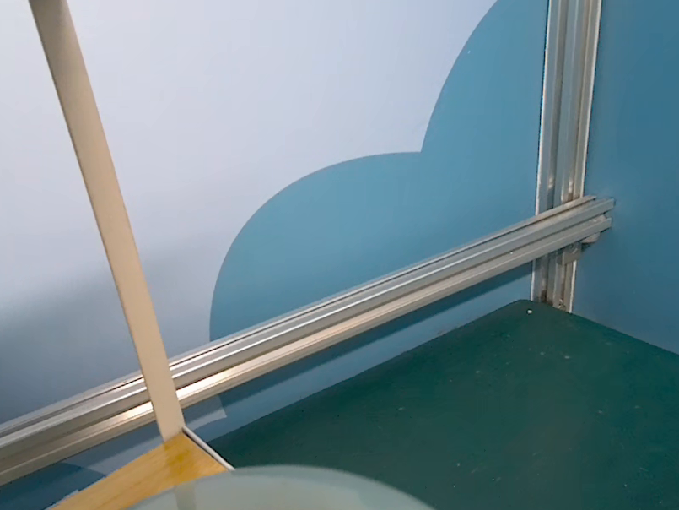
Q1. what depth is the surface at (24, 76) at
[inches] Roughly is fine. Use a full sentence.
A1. The depth of the surface at (24, 76) is 14 in.

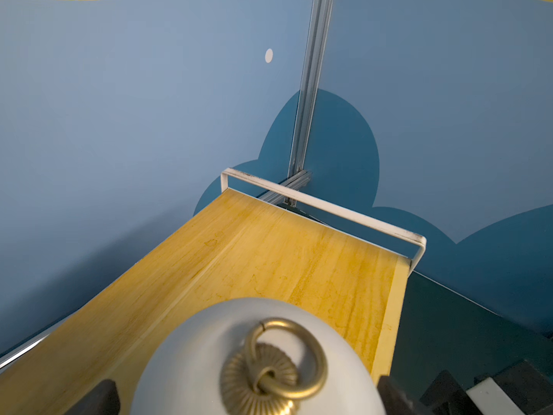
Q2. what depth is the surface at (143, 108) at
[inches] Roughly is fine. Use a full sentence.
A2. The depth of the surface at (143, 108) is 16 in.

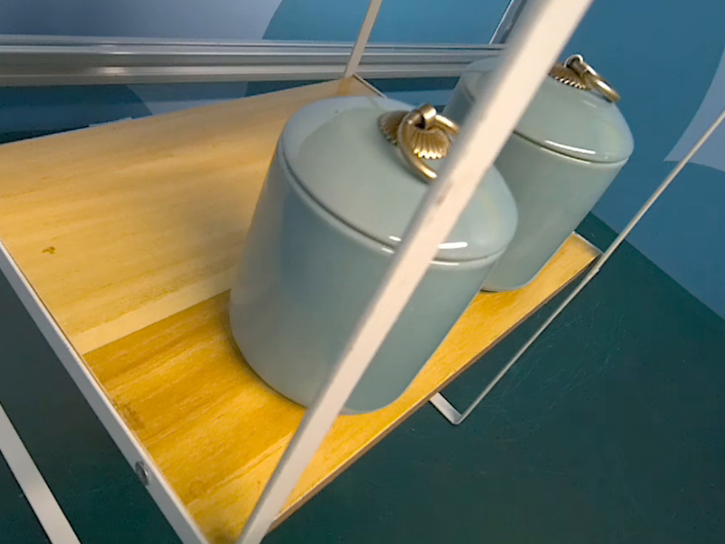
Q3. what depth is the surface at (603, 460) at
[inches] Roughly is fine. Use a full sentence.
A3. The depth of the surface at (603, 460) is 19 in.

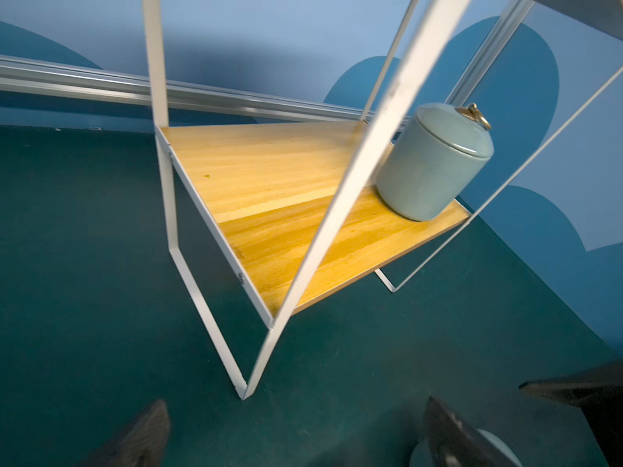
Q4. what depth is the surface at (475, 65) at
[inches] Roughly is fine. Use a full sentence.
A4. The depth of the surface at (475, 65) is 29 in.

